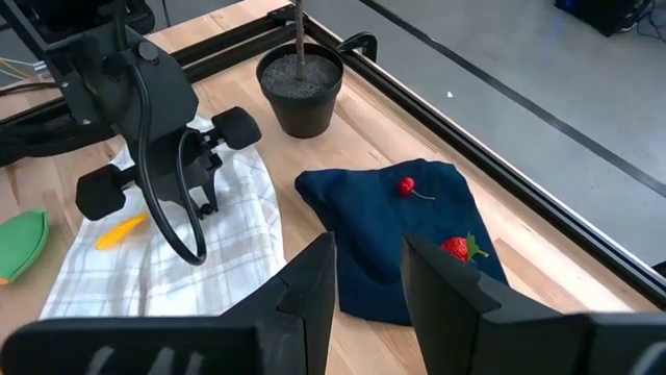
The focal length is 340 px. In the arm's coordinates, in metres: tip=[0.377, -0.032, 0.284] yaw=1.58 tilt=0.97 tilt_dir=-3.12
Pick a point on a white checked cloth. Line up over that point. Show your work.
White checked cloth: pixel (130, 280)
Where the gripper would land: (353, 369)
Error right in the picture ≈ -0.253 m
Error up in the picture ≈ 0.085 m
Picture right, in the arm's axes = (cos(yaw), sin(yaw)) = (cos(1.58), sin(1.58)) = (-0.009, 1.000)
Picture up, in the arm's axes = (-sin(yaw), cos(yaw)) = (-1.000, -0.009)
Move = error right * picture right + error up * picture up = -0.253 * (-0.009, 1.000) + 0.085 * (-1.000, -0.009) = (-0.083, -0.254) m
New position = tip + move = (0.377, -0.032) + (-0.083, -0.254) = (0.294, -0.286) m
Distance to move = sqrt((-0.083)^2 + (-0.254)^2) = 0.267 m
Lined up before the move (within 0.02 m)? 0.267 >= 0.02, so no
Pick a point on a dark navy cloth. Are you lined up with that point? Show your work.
Dark navy cloth: pixel (361, 208)
Where the gripper would land: (353, 369)
Error right in the picture ≈ 0.013 m
Error up in the picture ≈ 0.173 m
Picture right, in the arm's axes = (cos(yaw), sin(yaw)) = (cos(1.58), sin(1.58)) = (-0.009, 1.000)
Picture up, in the arm's axes = (-sin(yaw), cos(yaw)) = (-1.000, -0.009)
Move = error right * picture right + error up * picture up = 0.013 * (-0.009, 1.000) + 0.173 * (-1.000, -0.009) = (-0.173, 0.011) m
New position = tip + move = (0.377, -0.032) + (-0.173, 0.011) = (0.204, -0.021) m
Distance to move = sqrt((-0.173)^2 + 0.011^2) = 0.173 m
Lined up (within 0.02 m)? 0.173 >= 0.02, so no
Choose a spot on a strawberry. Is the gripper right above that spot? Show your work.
Strawberry: pixel (461, 246)
Where the gripper would land: (353, 369)
Error right in the picture ≈ 0.127 m
Error up in the picture ≈ 0.125 m
Picture right, in the arm's axes = (cos(yaw), sin(yaw)) = (cos(1.58), sin(1.58)) = (-0.009, 1.000)
Picture up, in the arm's axes = (-sin(yaw), cos(yaw)) = (-1.000, -0.009)
Move = error right * picture right + error up * picture up = 0.127 * (-0.009, 1.000) + 0.125 * (-1.000, -0.009) = (-0.126, 0.126) m
New position = tip + move = (0.377, -0.032) + (-0.126, 0.126) = (0.251, 0.094) m
Distance to move = sqrt((-0.126)^2 + 0.126^2) = 0.178 m
Lined up (within 0.02 m)? 0.178 >= 0.02, so no
